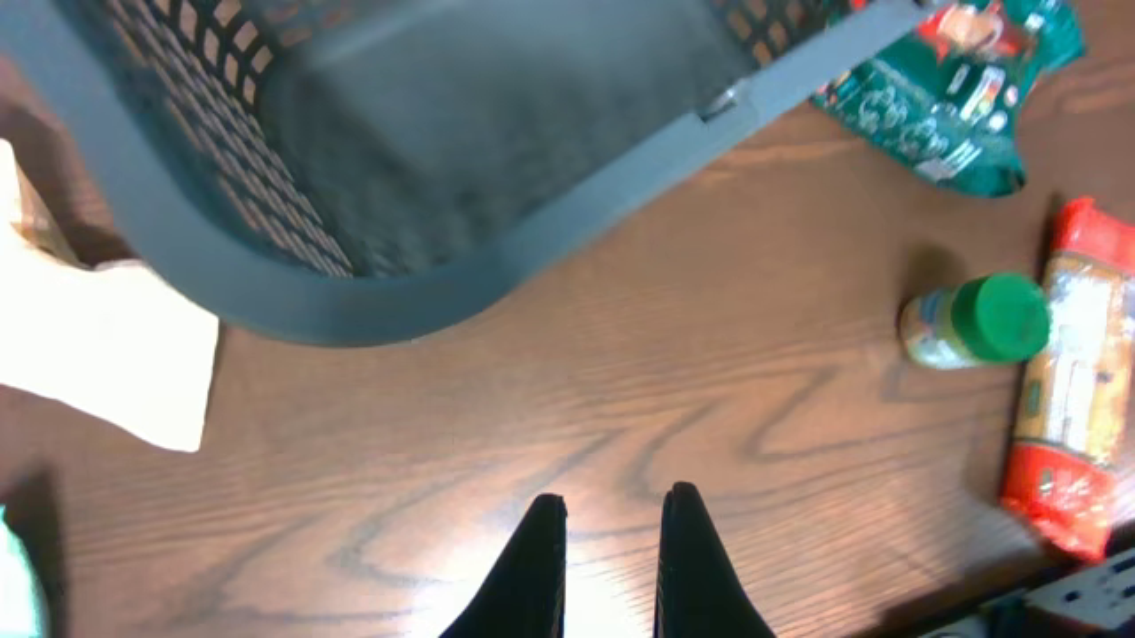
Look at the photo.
Query: Depth to the teal packet at <931, 98>, please. Roughly is fine. Write numbers in words.
Result: Forty-six centimetres.
Query: Depth to the container at <970, 326>, please. Roughly is fine. Write numbers in words.
Result: Forty-two centimetres.
Query: I'd like to know the width of the container at <970, 326>. Roughly is fine. Write numbers in words.
Result: Seven centimetres.
